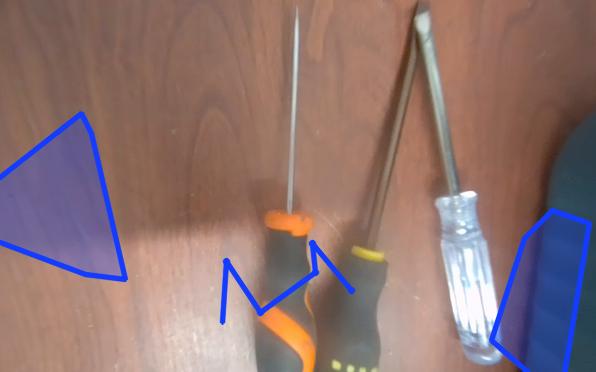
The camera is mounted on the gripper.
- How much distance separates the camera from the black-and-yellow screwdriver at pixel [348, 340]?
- around 0.151 meters
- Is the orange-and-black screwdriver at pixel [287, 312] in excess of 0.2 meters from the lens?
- no
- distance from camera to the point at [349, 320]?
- around 0.152 meters
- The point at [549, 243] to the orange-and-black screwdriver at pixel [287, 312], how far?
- around 0.125 meters
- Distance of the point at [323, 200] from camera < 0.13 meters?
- no
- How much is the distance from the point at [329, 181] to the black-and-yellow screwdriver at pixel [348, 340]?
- around 0.065 meters
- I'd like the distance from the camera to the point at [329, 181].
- around 0.161 meters
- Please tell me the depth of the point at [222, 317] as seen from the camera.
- around 0.161 meters
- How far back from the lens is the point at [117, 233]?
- around 0.146 meters
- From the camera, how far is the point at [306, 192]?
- around 0.160 meters
